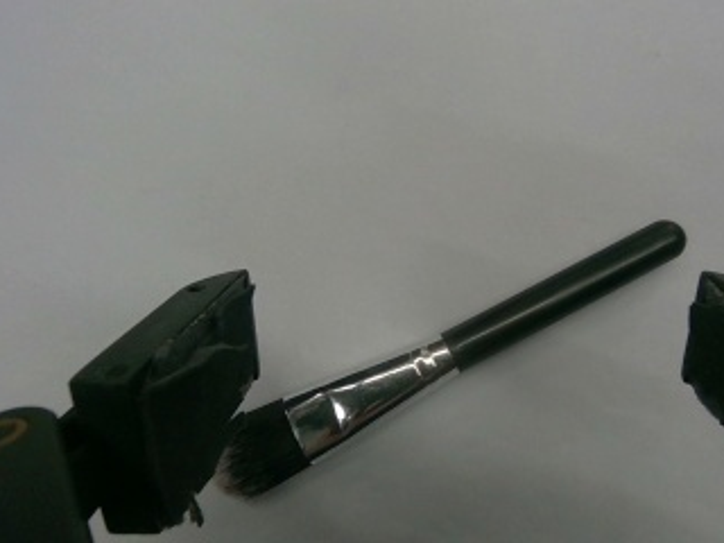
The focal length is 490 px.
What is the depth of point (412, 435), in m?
0.135
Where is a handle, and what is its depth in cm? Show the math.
Position in the image: (521, 315)
Edges: (450, 352), (681, 232)
Size in the image = √((681 − 450)² + (352 − 232)²) = 260 px
Actual size ≈ 7.2 cm
Distance = focal length × actual size / size in the image = 490 × 7.2 / 260 = 13.6 cm
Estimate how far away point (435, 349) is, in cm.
13.3
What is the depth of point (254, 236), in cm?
14.9
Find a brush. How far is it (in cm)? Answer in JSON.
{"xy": [304, 424], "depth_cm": 12.8}
